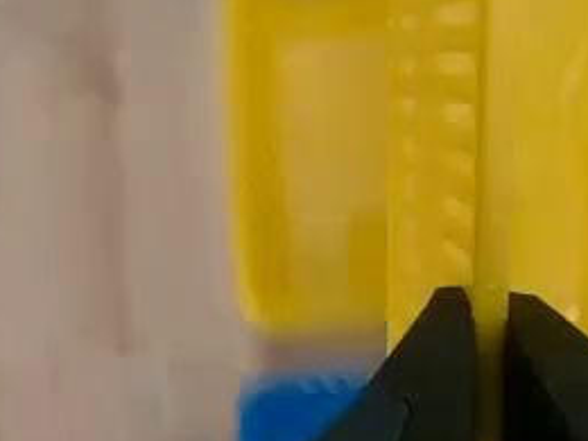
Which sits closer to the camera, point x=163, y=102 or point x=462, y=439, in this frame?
Point x=462, y=439.

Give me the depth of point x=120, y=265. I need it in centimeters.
28.9 centimeters.

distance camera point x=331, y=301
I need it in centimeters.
27.8 centimeters.

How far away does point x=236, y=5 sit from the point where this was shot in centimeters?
27.1 centimeters.

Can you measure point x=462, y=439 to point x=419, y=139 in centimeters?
7.0 centimeters.

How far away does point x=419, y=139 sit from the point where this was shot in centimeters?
12.4 centimeters.

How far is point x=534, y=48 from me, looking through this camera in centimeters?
15.7 centimeters.

